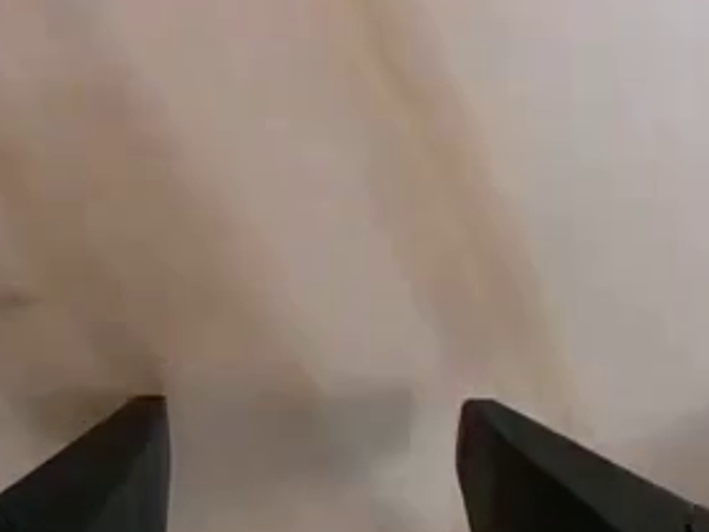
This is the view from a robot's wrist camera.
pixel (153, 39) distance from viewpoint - 4 inches
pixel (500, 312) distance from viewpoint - 4 inches
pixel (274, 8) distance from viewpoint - 4 inches
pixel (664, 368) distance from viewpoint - 5 inches
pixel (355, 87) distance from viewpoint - 4 inches
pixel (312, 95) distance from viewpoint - 4 inches
